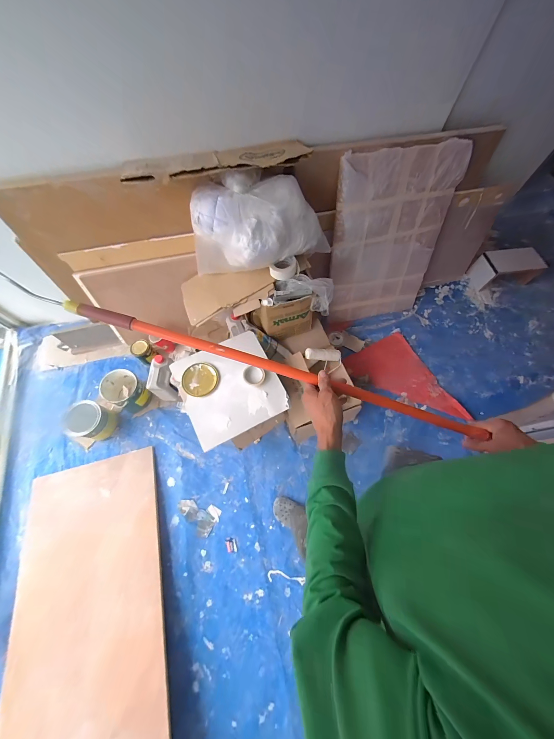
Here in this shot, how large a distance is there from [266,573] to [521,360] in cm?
194.5

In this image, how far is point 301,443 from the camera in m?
1.38

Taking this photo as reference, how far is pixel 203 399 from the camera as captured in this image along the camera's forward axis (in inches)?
43.61

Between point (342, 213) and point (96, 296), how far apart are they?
1257 mm

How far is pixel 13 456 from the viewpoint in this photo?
1.36m

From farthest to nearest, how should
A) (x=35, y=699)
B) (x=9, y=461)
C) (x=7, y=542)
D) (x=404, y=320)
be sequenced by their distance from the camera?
(x=404, y=320) > (x=9, y=461) > (x=7, y=542) > (x=35, y=699)

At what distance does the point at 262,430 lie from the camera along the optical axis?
1.24 meters

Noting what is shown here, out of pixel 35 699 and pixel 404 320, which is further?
pixel 404 320

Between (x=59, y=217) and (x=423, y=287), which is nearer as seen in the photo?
(x=59, y=217)

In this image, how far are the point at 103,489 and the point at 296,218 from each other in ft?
4.82

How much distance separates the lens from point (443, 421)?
53.3 centimetres

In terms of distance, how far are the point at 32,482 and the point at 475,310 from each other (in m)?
2.78

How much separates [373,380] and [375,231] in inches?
31.71

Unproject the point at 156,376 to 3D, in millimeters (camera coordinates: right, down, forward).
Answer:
(-584, 32, 1282)

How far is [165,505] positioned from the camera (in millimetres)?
1261

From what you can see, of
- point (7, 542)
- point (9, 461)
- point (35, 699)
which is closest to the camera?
point (35, 699)

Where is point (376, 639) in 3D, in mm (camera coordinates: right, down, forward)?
(83, 225, 220)

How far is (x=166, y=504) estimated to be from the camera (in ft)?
4.14

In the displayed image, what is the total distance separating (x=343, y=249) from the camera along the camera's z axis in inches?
54.65

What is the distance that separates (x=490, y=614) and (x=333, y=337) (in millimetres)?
1411

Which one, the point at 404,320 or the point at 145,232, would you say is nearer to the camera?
the point at 145,232

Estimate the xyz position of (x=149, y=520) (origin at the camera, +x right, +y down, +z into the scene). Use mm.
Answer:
(-586, 694, 1216)

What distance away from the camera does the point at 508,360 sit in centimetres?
168.7
